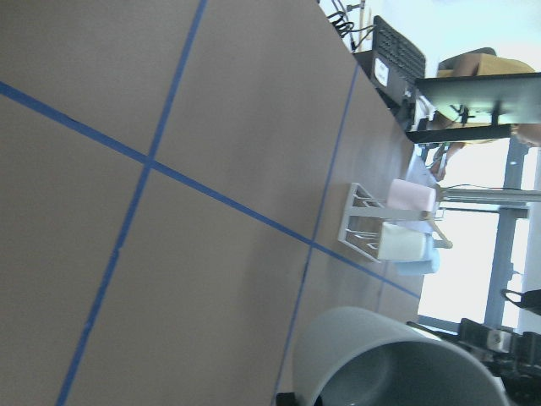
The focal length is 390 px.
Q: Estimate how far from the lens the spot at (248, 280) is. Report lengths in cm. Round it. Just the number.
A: 61
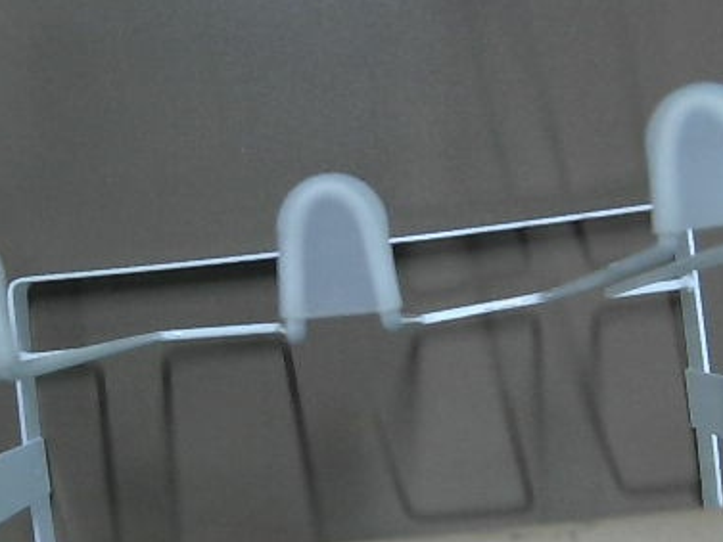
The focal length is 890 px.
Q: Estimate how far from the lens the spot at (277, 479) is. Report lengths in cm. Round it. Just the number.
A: 30
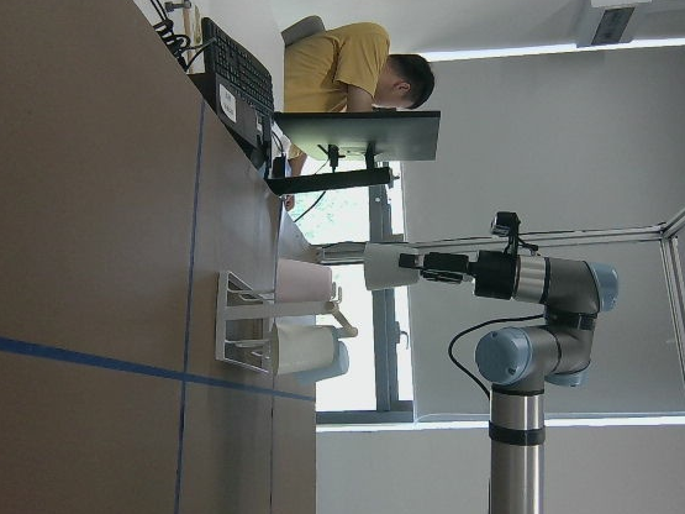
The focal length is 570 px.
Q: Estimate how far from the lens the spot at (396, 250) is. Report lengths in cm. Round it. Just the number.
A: 90
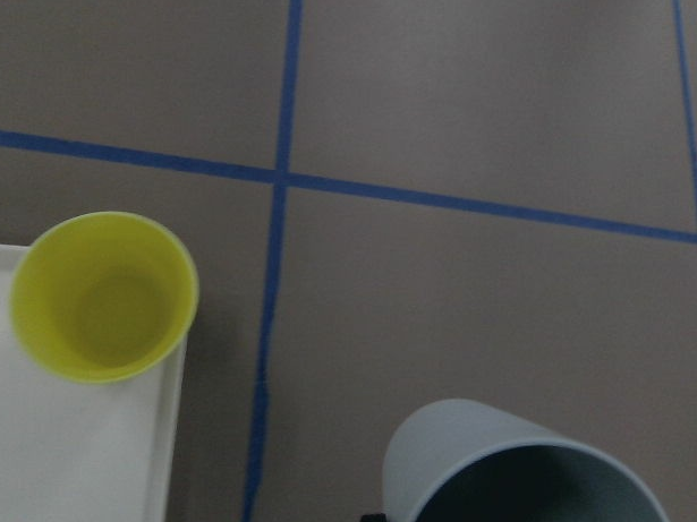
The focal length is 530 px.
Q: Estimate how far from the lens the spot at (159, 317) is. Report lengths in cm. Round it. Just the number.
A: 31
